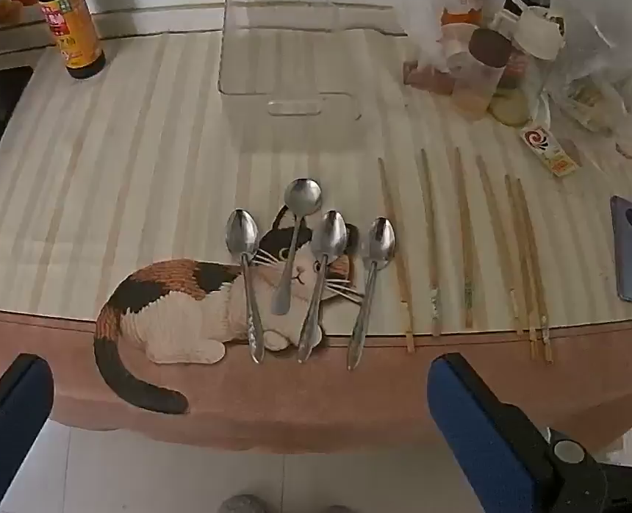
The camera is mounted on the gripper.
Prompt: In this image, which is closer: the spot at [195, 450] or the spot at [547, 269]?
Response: The spot at [547, 269].

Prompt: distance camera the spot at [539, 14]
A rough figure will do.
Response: 44 centimetres.

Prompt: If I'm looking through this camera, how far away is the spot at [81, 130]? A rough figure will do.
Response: 52 centimetres.

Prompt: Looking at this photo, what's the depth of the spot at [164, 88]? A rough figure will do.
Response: 56 centimetres.

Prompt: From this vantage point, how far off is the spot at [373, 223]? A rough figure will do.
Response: 48 centimetres.

